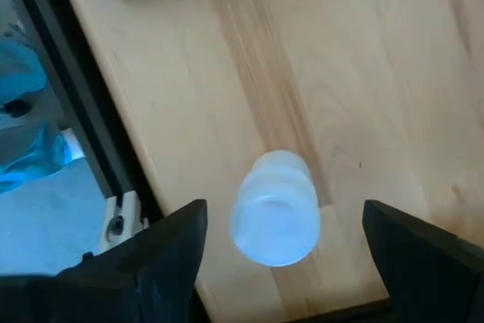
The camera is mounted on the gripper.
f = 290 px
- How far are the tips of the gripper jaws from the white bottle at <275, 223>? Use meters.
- 0.011 m from the fingertips.
